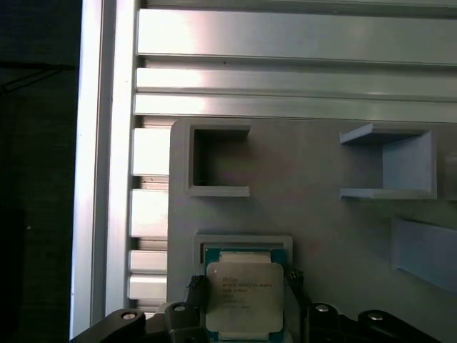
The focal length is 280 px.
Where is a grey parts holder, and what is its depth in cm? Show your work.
Pixel: (402, 153)
Endpoints: (354, 161), (435, 161)
Size in the image = 435 − 354 = 81 px
Physical size ≈ 4.6 cm
Depth = focal length × physical size / size in the image = 280 × 4.6 / 81 = 15.9 cm
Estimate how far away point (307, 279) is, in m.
0.177
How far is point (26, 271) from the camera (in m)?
1.006
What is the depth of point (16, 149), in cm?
102.3
